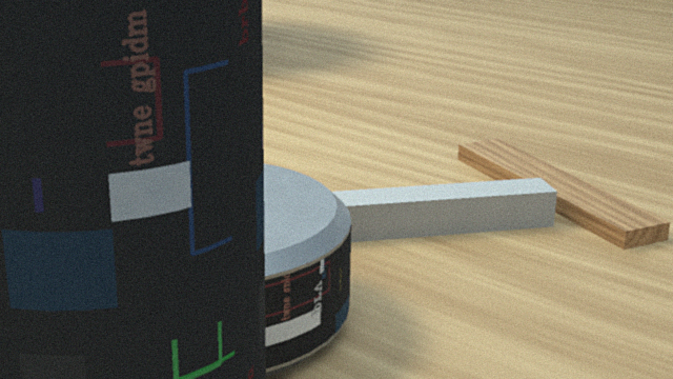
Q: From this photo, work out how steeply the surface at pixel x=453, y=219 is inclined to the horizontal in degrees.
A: 90°.
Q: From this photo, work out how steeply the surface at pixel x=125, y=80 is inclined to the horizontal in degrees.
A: 90°.
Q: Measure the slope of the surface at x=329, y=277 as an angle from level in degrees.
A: 90°.
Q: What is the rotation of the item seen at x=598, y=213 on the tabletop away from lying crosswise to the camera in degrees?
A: 63°.
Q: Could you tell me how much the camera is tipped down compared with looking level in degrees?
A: 21°.
